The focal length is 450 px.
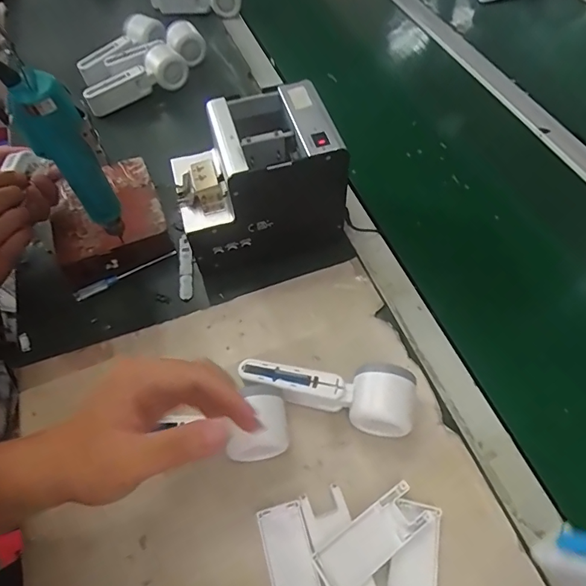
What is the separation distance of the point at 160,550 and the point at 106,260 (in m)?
0.317

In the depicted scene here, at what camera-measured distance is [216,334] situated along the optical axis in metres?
0.497

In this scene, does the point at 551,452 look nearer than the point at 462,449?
No

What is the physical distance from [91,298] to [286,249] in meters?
0.239

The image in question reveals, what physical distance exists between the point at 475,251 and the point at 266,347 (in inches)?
13.90

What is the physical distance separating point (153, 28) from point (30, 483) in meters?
0.745

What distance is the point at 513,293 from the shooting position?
0.662 metres

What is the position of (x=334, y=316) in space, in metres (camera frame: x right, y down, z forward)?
(0.047, 0.026, 0.499)

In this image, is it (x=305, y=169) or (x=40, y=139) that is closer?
(x=40, y=139)

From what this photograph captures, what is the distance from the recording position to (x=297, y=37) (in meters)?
1.158

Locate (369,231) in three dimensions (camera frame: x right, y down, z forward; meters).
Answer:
(0.098, -0.078, 0.566)

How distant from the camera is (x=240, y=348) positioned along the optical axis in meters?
0.488

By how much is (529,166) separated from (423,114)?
0.800 metres

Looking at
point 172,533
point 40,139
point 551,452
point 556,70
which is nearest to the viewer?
point 40,139

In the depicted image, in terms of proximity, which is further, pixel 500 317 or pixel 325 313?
pixel 500 317

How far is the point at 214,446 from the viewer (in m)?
0.265

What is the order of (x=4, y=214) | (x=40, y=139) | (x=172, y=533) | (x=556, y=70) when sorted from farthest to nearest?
(x=556, y=70), (x=4, y=214), (x=172, y=533), (x=40, y=139)

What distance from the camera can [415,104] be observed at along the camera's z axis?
127.7 cm

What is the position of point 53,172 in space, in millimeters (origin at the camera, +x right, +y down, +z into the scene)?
(-265, -133, 493)

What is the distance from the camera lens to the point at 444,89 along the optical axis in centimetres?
126.0

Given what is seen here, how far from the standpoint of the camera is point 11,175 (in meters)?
0.461

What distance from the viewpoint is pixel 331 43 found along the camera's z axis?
120.2 centimetres

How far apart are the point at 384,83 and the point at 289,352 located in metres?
0.996
